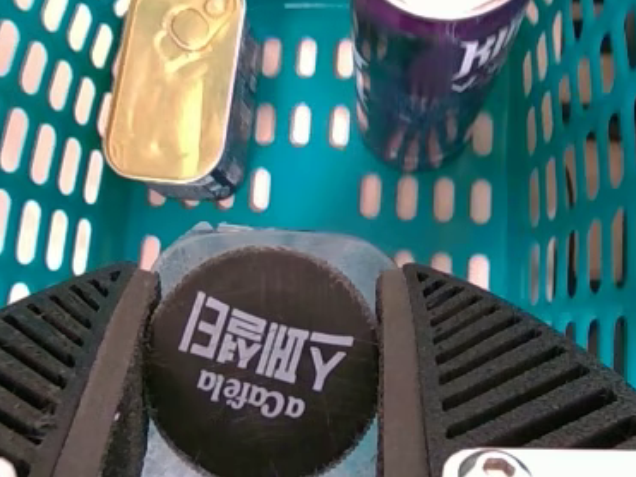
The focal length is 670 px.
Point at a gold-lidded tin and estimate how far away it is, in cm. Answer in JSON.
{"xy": [174, 84], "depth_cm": 30.4}
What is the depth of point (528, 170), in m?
0.304
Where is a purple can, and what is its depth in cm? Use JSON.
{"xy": [434, 48], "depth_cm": 19.9}
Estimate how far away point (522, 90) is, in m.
0.317
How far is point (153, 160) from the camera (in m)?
0.297
